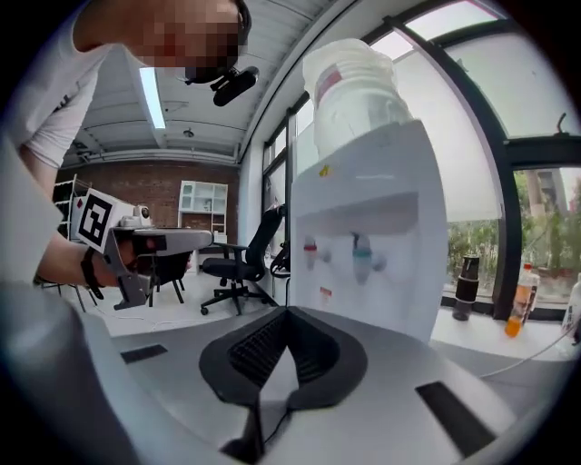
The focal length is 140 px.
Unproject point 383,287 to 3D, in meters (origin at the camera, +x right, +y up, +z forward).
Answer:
(0.137, -0.074, 0.173)

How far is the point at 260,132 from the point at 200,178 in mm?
1788

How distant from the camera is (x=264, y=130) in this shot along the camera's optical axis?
6.654ft

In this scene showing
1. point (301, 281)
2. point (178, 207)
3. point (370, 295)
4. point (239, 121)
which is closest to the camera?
point (370, 295)

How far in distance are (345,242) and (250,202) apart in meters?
2.30

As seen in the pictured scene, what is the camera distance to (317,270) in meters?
0.30

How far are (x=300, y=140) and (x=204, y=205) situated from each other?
2.40m

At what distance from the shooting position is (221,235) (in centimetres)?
260.4

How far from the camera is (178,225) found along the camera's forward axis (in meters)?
2.46

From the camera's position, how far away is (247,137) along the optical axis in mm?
2304

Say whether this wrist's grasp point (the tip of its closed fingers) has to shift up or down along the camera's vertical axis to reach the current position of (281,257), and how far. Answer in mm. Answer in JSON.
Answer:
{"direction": "down", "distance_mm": 121}

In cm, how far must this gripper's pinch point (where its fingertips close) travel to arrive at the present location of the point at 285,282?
103.0

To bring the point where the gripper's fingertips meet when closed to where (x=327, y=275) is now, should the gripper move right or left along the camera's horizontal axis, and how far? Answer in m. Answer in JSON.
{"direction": "right", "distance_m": 0.083}

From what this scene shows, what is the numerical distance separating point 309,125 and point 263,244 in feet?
4.74

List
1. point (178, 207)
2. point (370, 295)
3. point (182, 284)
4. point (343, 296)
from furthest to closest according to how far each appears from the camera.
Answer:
1. point (178, 207)
2. point (182, 284)
3. point (343, 296)
4. point (370, 295)

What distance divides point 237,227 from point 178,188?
1.67 meters

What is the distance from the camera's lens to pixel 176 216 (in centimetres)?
252.4

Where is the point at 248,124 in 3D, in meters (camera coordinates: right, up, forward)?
(-0.816, 2.171, 2.158)

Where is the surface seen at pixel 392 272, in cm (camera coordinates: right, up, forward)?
(14.4, -4.9, 16.4)

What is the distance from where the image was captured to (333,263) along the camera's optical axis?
26.1 centimetres

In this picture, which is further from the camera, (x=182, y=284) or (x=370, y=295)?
(x=182, y=284)

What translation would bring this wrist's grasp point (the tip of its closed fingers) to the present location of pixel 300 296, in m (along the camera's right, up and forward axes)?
(0.033, -0.096, 0.220)

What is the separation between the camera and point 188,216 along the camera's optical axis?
2621 millimetres

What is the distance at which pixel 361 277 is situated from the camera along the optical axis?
206 millimetres

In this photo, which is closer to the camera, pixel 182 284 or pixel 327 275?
pixel 327 275

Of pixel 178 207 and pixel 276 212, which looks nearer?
pixel 276 212

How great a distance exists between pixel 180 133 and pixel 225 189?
1.62m
